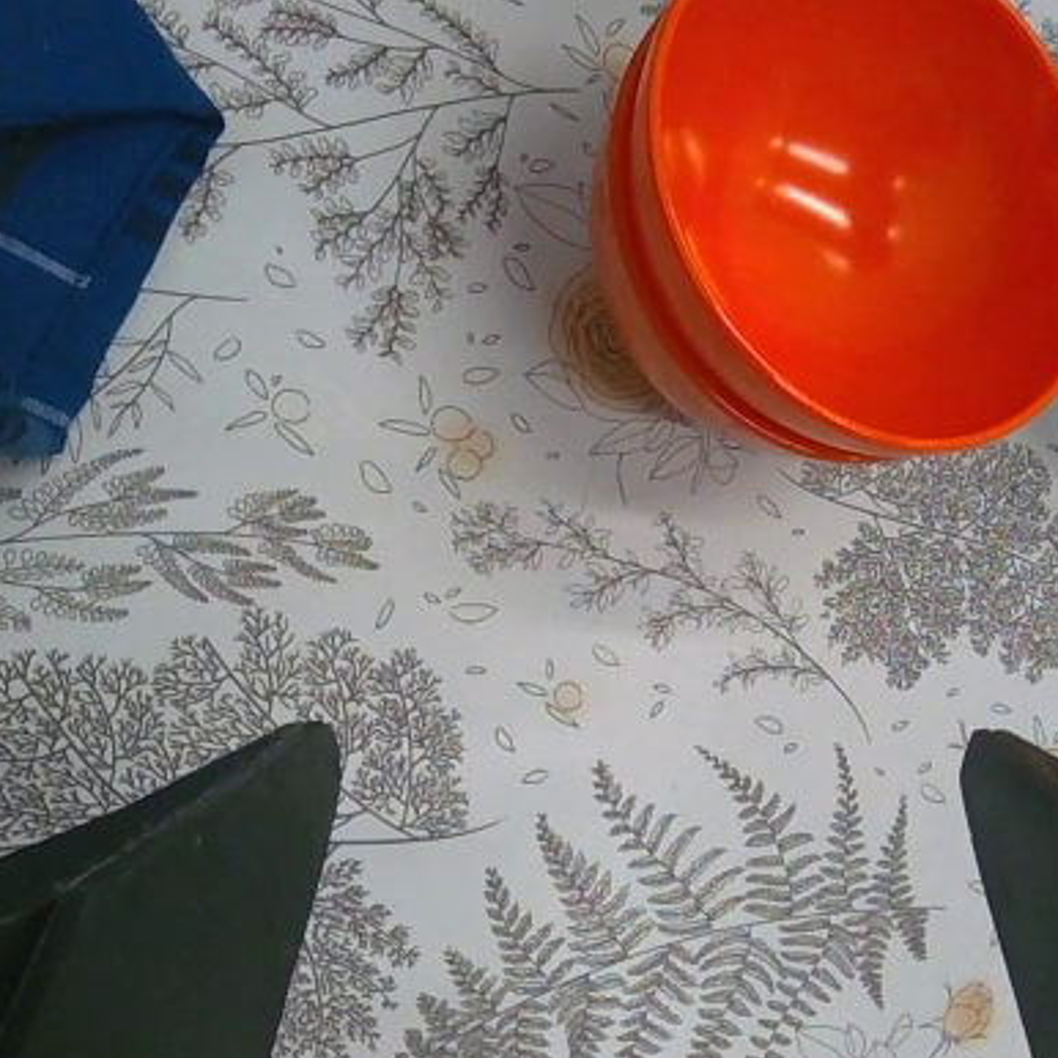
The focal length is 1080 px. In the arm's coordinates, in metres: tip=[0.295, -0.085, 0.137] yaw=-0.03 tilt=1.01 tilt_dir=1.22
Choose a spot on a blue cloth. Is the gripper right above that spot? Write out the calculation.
Blue cloth: pixel (1, 94)
Where the gripper would land: (433, 726)
Offset right in the image ~ -0.092 m
Offset up in the image ~ 0.122 m
Image right, in the arm's axes = (cos(yaw), sin(yaw)) = (cos(-0.03), sin(-0.03)) = (1.000, -0.030)
Image up, in the arm's axes = (-sin(yaw), cos(yaw)) = (0.030, 1.000)
Move = offset right * image right + offset up * image up = -0.092 * (1.000, -0.030) + 0.122 * (0.030, 1.000) = (-0.088, 0.125) m
New position = tip + move = (0.295, -0.085) + (-0.088, 0.125) = (0.207, 0.040) m
Length of the move = sqrt((-0.088)**2 + 0.125**2) = 0.153 m
Lined up (within 0.02 m)? 0.153 >= 0.02, so no
